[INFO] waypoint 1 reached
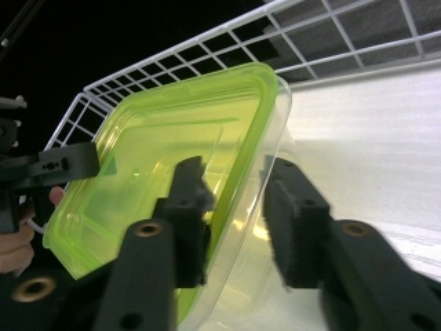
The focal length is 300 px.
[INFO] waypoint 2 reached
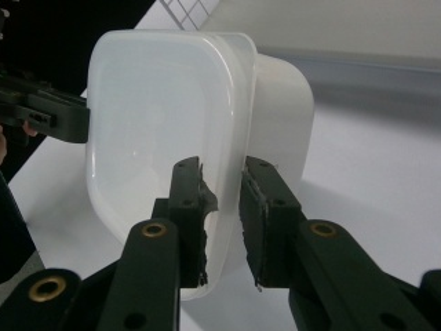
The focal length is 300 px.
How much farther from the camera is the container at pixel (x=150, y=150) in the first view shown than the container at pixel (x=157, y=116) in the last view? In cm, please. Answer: 3.9 cm.
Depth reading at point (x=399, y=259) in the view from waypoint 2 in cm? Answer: 16.6 cm.
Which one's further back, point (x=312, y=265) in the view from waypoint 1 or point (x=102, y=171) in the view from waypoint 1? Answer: Point (x=102, y=171) in the view from waypoint 1.
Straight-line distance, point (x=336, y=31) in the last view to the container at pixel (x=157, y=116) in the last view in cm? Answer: 18.6 cm.
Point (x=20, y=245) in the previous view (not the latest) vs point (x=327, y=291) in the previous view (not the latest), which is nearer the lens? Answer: Point (x=327, y=291) in the previous view (not the latest).
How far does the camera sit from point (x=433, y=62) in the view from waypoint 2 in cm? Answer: 19.8 cm.
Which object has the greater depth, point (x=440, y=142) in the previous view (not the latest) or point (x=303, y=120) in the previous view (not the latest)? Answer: Point (x=303, y=120) in the previous view (not the latest).
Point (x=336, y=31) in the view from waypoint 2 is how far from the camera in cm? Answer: 24.8 cm.
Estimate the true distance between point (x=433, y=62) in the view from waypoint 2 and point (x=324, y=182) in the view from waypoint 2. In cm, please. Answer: 9.9 cm.
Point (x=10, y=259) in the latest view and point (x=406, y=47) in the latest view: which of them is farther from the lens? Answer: Point (x=10, y=259) in the latest view.
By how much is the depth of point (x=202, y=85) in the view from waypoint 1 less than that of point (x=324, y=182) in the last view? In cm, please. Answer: 5.8 cm.
